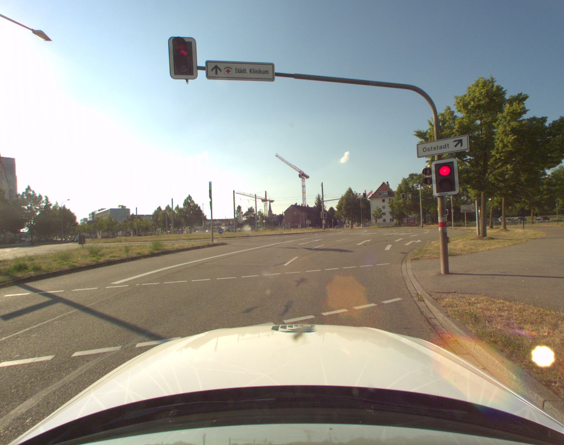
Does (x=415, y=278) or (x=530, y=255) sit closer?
(x=415, y=278)

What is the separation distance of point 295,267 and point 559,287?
22.1 feet

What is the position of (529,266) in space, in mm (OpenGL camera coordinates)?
(7089, -1244, -7424)

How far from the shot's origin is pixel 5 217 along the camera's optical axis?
165 ft

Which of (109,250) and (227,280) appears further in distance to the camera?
(109,250)

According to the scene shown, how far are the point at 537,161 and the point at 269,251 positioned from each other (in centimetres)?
1544

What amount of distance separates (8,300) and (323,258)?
9.79 meters

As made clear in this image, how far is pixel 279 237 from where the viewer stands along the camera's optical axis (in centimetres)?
2983

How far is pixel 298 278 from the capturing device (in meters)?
7.56

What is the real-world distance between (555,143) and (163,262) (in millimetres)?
19003

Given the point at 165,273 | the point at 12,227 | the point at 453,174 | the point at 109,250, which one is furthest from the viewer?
the point at 12,227

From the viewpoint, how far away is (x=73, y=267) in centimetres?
1008

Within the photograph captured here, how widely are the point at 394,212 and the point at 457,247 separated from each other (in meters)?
65.0

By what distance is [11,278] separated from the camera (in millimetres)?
8042

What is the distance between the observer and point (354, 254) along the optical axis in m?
12.9

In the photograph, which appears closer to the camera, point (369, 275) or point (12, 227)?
point (369, 275)

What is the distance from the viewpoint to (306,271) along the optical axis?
860 centimetres

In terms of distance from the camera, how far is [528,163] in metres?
13.7

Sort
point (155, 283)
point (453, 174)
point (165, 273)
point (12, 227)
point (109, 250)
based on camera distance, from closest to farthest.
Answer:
point (155, 283) → point (165, 273) → point (453, 174) → point (109, 250) → point (12, 227)

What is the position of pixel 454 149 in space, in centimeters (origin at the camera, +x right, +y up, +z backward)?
(466, 194, -709)

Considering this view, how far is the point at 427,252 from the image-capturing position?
1139 cm

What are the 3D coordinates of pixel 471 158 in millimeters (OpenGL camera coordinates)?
(11335, 3768, -15676)

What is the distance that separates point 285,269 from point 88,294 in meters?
5.39
